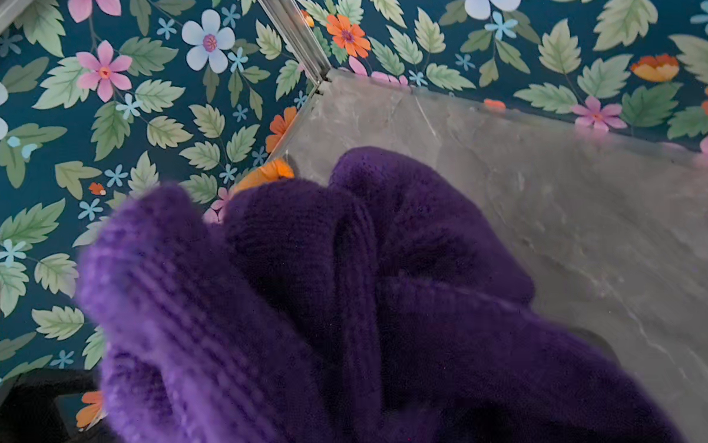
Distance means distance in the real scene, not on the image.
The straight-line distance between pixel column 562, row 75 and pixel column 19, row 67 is 60.9 cm.
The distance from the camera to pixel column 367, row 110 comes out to 63.3 cm.
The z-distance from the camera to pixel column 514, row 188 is 49.4 cm.
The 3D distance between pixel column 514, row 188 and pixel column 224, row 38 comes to 45.7 cm.
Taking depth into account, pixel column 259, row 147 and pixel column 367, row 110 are 21.1 cm apart.
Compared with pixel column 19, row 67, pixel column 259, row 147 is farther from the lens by 29.5 cm.
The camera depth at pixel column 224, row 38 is 56.9 cm.
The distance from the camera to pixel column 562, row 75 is 44.4 cm.
